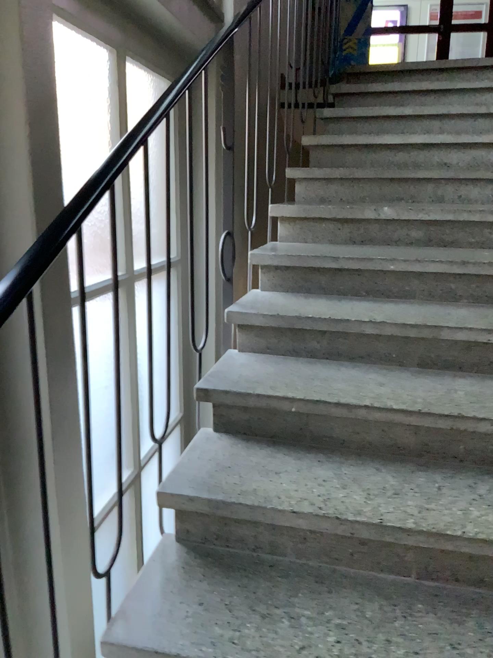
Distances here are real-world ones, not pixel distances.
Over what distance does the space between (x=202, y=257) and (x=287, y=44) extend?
1119 mm

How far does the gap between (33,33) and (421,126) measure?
2.28m

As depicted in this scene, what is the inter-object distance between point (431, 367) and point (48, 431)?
1.19 meters

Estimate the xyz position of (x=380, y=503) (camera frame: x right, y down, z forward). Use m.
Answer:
(0.33, 0.45, 1.35)

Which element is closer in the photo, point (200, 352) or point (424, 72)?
point (200, 352)

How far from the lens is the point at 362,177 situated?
2.64 metres

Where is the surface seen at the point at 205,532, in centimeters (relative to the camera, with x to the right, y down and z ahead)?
(-10, 55, 143)

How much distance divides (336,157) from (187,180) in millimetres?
782

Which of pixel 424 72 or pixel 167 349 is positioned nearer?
pixel 167 349

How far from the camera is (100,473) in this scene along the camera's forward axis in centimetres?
155

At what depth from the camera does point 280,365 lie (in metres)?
1.84

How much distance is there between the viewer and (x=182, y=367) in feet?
9.65

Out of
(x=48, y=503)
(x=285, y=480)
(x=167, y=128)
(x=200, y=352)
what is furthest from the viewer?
(x=200, y=352)

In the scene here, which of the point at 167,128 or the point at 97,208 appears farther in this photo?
the point at 167,128

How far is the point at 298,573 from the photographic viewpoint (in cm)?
133

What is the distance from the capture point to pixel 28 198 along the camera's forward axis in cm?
124

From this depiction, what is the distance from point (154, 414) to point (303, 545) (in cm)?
125

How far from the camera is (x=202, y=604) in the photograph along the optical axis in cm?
123

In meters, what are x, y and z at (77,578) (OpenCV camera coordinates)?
(-0.44, 0.67, 1.42)

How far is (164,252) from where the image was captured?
249 cm

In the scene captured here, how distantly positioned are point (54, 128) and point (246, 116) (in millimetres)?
1113

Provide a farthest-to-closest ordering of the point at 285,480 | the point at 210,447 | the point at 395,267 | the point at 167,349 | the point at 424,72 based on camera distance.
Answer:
the point at 424,72 → the point at 167,349 → the point at 395,267 → the point at 210,447 → the point at 285,480

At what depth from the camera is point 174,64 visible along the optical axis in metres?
2.31
